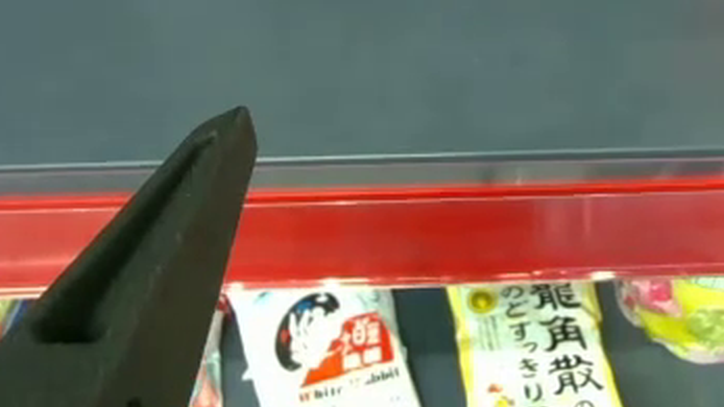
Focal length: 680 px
Quick one: depth of the shelf at (474, 9)? Tell me briefly.
Answer:
254 mm.
Would you say the surface at (341, 201) or the surface at (403, 17) is farther from the camera? Tell me briefly.
Answer:
It would be the surface at (403, 17).
Need depth of the surface at (376, 364) from the camera. Tell me briefly.
Answer:
Its depth is about 540 mm.
